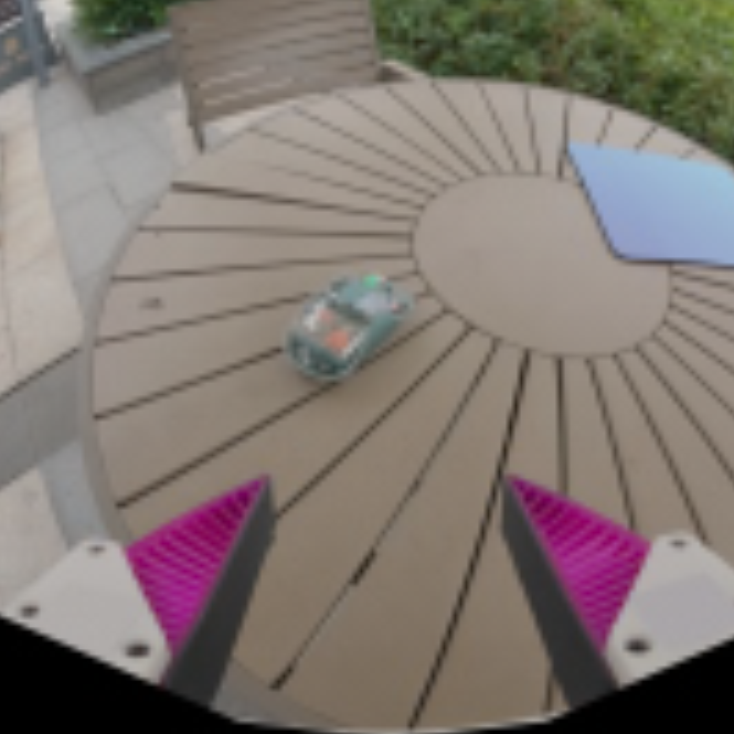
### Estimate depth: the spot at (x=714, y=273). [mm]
~375 millimetres

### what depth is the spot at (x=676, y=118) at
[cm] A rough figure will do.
~129 centimetres

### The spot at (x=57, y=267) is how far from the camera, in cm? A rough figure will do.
~156 centimetres

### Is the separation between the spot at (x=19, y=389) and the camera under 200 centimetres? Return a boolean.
true

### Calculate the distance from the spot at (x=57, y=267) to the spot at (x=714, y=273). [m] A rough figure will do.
~1.97 metres

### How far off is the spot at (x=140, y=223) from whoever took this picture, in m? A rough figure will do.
~0.44 metres

